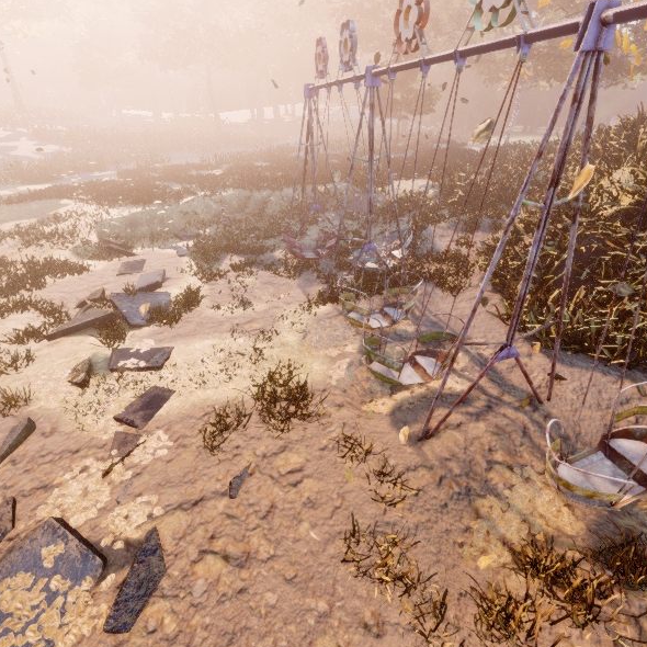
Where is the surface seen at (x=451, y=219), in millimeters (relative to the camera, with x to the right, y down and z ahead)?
(6499, -5263, 17852)

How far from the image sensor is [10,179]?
31939 mm

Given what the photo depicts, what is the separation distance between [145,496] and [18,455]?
302 centimetres

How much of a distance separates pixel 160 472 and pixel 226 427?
135cm

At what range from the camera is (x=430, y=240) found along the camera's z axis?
634 inches

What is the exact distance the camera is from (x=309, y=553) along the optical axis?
5003 mm

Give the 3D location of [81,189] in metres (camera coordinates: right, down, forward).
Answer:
(-16.61, -9.22, 24.39)

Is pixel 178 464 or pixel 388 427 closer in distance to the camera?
pixel 178 464

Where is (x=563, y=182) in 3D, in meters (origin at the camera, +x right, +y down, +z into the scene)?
(11.95, -7.02, 17.48)

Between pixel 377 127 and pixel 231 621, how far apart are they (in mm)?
79220

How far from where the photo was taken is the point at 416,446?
6.50 metres

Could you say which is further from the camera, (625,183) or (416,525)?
(625,183)

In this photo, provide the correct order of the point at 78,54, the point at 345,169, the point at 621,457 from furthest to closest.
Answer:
the point at 78,54 > the point at 345,169 > the point at 621,457

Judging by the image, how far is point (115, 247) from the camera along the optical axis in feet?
54.0

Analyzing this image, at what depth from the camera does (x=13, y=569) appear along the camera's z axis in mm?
4869

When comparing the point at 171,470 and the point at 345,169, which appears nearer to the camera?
the point at 171,470

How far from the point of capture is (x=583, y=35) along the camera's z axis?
3.90 meters

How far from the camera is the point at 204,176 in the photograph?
1088 inches

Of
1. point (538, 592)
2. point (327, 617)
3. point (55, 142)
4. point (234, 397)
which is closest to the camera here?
point (327, 617)

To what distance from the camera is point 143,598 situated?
4.60 m

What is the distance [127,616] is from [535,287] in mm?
11197

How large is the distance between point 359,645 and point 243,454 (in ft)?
11.1

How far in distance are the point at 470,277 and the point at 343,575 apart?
10384 millimetres
